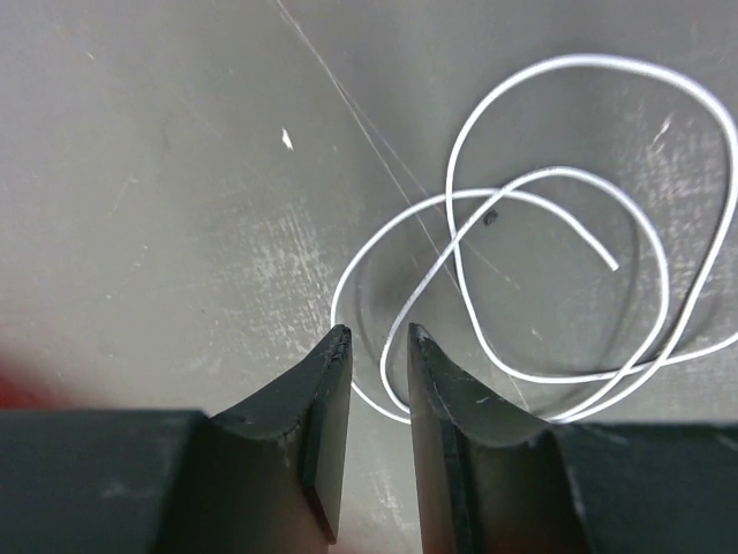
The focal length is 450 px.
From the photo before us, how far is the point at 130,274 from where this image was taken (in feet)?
0.60

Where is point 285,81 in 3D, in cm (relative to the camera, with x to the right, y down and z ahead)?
(-2.9, -6.3, 14.5)

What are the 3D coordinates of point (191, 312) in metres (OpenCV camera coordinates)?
(-0.075, 0.014, 0.183)

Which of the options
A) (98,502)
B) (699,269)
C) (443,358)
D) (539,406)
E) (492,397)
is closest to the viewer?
(98,502)

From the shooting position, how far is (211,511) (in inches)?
1.41

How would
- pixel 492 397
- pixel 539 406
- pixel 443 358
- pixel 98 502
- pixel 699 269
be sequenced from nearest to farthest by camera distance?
1. pixel 98 502
2. pixel 492 397
3. pixel 443 358
4. pixel 699 269
5. pixel 539 406

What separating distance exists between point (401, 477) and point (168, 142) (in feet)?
0.52

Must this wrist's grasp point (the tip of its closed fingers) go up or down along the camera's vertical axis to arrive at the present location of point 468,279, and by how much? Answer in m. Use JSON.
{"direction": "up", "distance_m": 0.018}

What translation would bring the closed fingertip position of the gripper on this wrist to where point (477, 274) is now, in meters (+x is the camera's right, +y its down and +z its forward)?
(0.033, -0.020, 0.001)

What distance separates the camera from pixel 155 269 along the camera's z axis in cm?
18.1

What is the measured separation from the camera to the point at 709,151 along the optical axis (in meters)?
0.12

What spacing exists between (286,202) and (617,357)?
0.405 ft

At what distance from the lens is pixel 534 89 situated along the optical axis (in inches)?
5.07

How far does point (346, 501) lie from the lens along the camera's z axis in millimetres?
196

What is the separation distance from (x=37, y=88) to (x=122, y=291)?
3.24 inches

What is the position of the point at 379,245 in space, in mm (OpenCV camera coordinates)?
(2, -11, 155)

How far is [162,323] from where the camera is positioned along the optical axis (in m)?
0.19

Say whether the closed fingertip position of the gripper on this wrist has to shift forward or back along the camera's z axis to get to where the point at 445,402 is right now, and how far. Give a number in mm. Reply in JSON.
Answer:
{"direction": "back", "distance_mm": 66}

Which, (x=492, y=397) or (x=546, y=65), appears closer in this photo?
(x=492, y=397)

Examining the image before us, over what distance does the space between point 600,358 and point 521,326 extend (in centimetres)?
2.8

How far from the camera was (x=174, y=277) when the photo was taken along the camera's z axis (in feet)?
0.59

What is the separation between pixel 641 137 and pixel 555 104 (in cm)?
2.6

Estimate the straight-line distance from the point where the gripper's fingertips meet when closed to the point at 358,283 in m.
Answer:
0.02

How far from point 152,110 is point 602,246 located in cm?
15.9

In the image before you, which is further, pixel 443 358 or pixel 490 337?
pixel 490 337

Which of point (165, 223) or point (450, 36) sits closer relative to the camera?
point (450, 36)

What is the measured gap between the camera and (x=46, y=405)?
0.731ft
